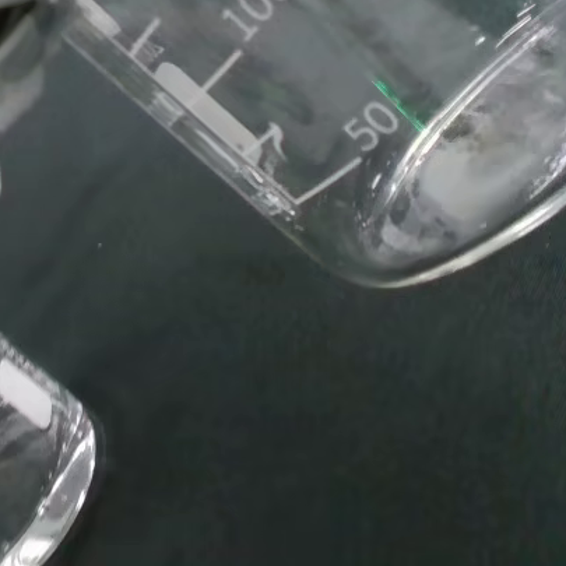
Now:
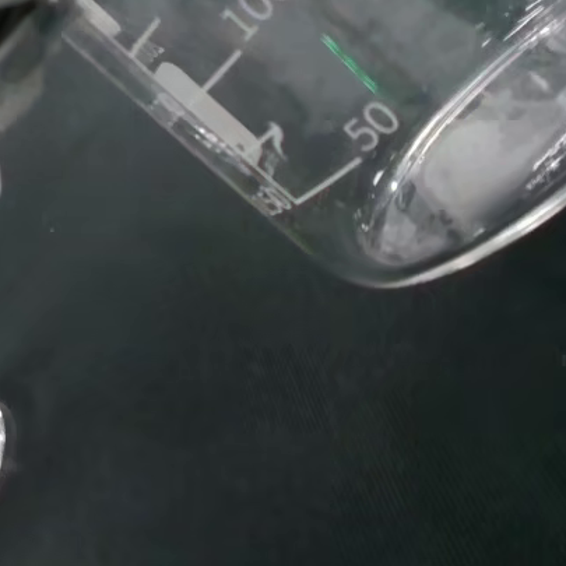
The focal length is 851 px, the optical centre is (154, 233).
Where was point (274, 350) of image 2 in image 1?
[368, 372]
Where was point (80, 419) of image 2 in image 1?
[173, 426]
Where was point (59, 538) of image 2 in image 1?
[174, 529]
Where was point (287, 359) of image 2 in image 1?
[382, 381]
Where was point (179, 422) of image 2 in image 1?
[281, 431]
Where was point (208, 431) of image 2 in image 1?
[313, 439]
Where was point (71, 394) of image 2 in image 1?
[158, 403]
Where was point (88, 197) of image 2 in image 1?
[136, 219]
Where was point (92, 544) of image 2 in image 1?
[211, 534]
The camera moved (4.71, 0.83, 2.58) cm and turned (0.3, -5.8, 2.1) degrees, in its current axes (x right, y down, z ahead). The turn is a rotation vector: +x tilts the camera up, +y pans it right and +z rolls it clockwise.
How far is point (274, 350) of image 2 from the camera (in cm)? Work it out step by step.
Match in image 1: (368, 372)
Lens distortion: small
With the camera's turn undone = (368, 372) rotated by (-0.3, 5.8, -2.1) degrees = (468, 371)
Shift in x = 468 - 274 = 194 px
Pixels from centre = 468 - 154 = 314 px
Depth = (focal length * move right - pixels from centre * move ahead) / shift = (851 * 4.71 - 314 * 2.58) / 194 = (4008.21 - 810.12) / 194 = 3198.09 / 194 = 16.5 cm
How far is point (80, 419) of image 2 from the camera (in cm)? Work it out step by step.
Match in image 1: (173, 426)
Lens distortion: small
With the camera's turn undone = (173, 426) rotated by (-0.3, 5.8, -2.1) degrees = (267, 430)
Shift in x = 267 - 80 = 187 px
Pixels from centre = 267 - 154 = 113 px
Depth = (focal length * move right - pixels from centre * move ahead) / shift = (851 * 4.71 - 113 * 2.58) / 187 = (4008.21 - 291.54) / 187 = 3716.67 / 187 = 19.9 cm
